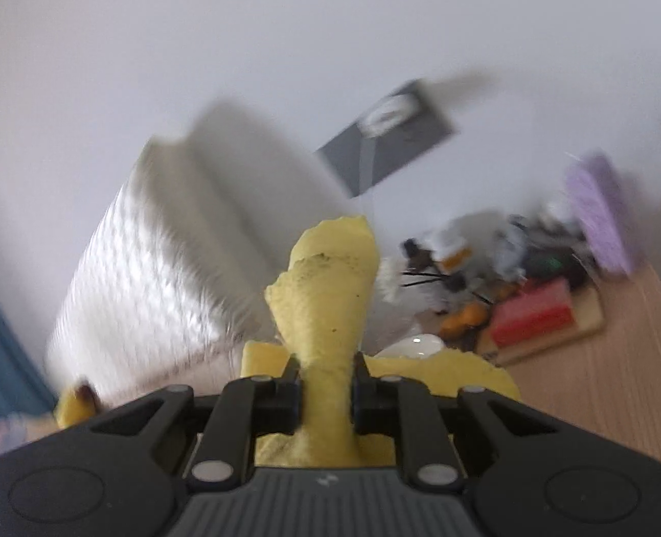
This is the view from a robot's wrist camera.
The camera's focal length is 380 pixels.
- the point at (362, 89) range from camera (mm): 458
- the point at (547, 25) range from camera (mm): 319
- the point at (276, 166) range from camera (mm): 565
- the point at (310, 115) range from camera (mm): 505
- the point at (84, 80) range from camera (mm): 665
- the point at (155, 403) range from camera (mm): 75
